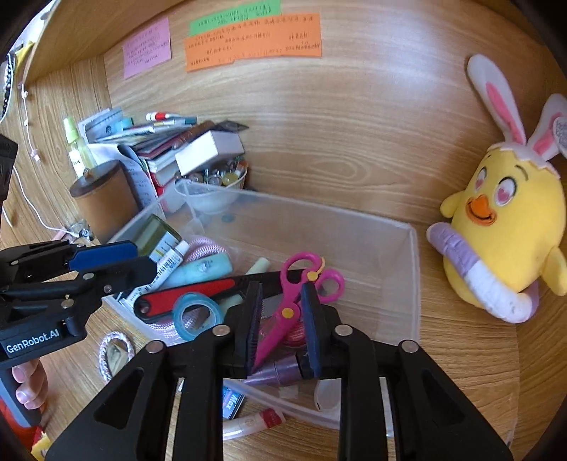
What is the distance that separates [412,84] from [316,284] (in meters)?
0.250

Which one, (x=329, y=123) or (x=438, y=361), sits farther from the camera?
(x=329, y=123)

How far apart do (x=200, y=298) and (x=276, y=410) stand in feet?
0.338

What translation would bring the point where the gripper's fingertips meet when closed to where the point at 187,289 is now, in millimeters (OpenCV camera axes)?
(-77, 8, 36)

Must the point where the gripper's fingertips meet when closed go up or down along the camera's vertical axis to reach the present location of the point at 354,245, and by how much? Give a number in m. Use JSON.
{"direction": "up", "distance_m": 0.027}

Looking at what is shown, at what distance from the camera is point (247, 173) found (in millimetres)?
340

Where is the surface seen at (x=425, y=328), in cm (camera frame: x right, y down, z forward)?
(14.5, 9.2, 16.6)

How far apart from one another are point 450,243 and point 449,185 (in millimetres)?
132

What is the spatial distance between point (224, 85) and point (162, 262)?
0.256 metres

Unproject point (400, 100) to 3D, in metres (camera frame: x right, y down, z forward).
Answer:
(0.143, -0.159, 0.192)

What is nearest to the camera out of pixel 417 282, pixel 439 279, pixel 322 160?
pixel 417 282

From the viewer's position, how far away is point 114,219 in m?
0.243

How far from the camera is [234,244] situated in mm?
266

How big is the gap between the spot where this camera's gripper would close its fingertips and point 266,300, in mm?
62

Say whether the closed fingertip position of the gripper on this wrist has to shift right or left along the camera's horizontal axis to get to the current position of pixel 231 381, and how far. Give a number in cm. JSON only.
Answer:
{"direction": "left", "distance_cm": 2.6}

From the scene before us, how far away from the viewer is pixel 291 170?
31.2cm

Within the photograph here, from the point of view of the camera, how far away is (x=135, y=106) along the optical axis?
1.050 feet

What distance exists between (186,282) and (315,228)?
0.424 ft

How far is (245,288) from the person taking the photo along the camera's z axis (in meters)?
0.185

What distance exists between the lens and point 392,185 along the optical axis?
267 mm

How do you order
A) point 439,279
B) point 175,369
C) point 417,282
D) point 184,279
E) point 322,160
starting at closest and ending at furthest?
point 175,369, point 417,282, point 184,279, point 439,279, point 322,160

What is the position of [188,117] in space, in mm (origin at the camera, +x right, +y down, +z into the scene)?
(-147, -190, 296)

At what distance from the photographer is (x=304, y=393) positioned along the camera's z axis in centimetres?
13.9

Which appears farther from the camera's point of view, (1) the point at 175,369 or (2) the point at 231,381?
(2) the point at 231,381

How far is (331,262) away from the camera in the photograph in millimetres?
232

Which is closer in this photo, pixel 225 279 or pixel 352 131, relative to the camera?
pixel 225 279

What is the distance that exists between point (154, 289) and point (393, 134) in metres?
0.309
